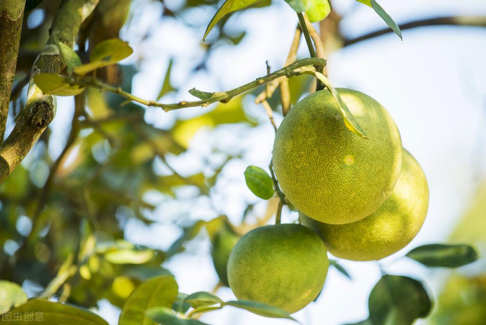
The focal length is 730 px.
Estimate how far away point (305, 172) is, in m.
0.75
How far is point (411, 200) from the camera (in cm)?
86.9
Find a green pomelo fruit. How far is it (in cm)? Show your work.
Pixel: (337, 157)
Edge pixels: (337, 89), (339, 223)
Size in pixels = √((339 - 337)² + (223 - 89)²) = 134 px
Physical size ≈ 13.8 cm
Depth = focal length × physical size / size in pixels = 730 × 13.8 / 134 = 75.2 cm
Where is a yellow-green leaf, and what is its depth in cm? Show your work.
Pixel: (341, 105)
Edge pixels: (309, 70), (364, 138)
Size in pixels = √((364 - 309)² + (138 - 70)²) = 87 px
Physical size ≈ 8.0 cm
Depth = focal length × physical size / size in pixels = 730 × 8.0 / 87 = 67.1 cm
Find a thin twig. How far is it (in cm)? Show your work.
Pixel: (214, 96)
Edge pixels: (78, 83), (324, 65)
Size in pixels = √((324 - 78)² + (83 - 65)²) = 247 px
Physical size ≈ 23.3 cm
Depth = focal length × physical size / size in pixels = 730 × 23.3 / 247 = 68.9 cm
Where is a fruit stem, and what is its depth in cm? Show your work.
Pixel: (309, 46)
Edge pixels: (300, 13), (322, 88)
Size in pixels = √((322 - 300)² + (88 - 13)²) = 78 px
Physical size ≈ 8.4 cm
Depth = focal length × physical size / size in pixels = 730 × 8.4 / 78 = 78.6 cm
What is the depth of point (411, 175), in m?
0.88
